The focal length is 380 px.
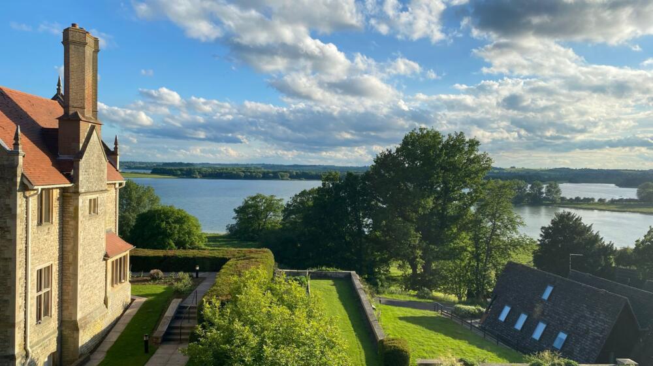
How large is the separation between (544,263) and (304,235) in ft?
80.8

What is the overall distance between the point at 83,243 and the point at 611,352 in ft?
82.3

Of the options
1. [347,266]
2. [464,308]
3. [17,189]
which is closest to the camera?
[17,189]

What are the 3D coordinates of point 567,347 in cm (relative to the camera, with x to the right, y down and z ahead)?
(1243, 848, 1975)

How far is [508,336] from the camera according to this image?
75.3ft

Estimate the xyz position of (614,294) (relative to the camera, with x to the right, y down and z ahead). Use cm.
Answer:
(1500, 581, 1994)

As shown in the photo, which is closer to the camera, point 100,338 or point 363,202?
point 100,338

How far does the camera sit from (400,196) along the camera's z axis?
123ft

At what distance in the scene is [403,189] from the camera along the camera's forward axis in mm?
37719

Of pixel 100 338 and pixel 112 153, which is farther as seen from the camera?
pixel 112 153

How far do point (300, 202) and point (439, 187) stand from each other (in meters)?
20.8

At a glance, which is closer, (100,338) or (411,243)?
(100,338)

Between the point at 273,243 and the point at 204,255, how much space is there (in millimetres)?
14698

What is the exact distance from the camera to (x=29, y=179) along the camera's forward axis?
12930 millimetres

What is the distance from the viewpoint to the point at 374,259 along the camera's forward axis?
40062 mm

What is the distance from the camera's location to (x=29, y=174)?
43.1 ft

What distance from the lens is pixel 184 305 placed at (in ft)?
67.1

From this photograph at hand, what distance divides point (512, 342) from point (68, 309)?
74.7 feet

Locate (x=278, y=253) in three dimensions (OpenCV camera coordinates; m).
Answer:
(-5.46, 7.98, 43.47)

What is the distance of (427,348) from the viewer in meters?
17.9

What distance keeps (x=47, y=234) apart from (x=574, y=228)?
41067 mm

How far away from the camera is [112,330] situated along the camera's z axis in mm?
18547

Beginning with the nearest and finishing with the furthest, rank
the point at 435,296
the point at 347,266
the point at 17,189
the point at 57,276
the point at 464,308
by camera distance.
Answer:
1. the point at 17,189
2. the point at 57,276
3. the point at 464,308
4. the point at 435,296
5. the point at 347,266
